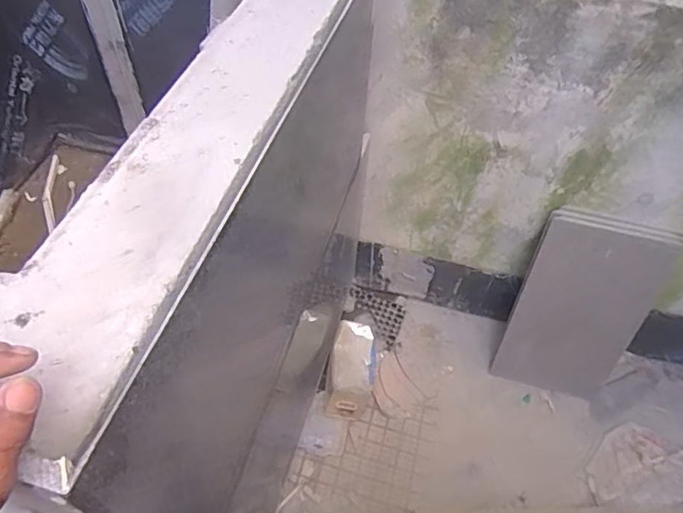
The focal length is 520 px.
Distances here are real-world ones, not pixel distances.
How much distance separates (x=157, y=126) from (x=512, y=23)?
757mm

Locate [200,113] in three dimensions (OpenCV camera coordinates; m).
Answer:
(-0.186, -0.189, 0.694)

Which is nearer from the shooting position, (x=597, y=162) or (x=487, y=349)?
(x=597, y=162)

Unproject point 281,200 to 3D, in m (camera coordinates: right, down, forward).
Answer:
(-0.177, -0.165, 1.539)

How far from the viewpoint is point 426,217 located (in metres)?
1.52

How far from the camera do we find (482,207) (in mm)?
1437

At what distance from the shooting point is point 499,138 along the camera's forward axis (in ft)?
4.16

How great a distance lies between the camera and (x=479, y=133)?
1.27 m

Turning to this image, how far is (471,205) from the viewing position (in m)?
1.44

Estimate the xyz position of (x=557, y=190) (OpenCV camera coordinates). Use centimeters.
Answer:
(54.5, -16.6, 132.2)

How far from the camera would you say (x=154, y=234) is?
555mm

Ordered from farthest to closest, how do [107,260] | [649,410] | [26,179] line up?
[26,179], [649,410], [107,260]

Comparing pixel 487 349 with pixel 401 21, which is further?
pixel 487 349

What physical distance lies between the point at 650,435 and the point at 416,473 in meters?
0.70

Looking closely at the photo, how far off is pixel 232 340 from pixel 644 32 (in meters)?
1.41

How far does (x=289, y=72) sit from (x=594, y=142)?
79.5cm

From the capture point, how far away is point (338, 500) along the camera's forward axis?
140.9 centimetres

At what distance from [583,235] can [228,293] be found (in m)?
1.10

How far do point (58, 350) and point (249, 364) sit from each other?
1228mm

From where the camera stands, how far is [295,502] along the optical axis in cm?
140.2

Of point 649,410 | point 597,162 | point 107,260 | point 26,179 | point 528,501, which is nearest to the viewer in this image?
point 107,260

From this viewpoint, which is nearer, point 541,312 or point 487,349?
point 541,312

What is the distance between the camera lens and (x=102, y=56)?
184.5 cm
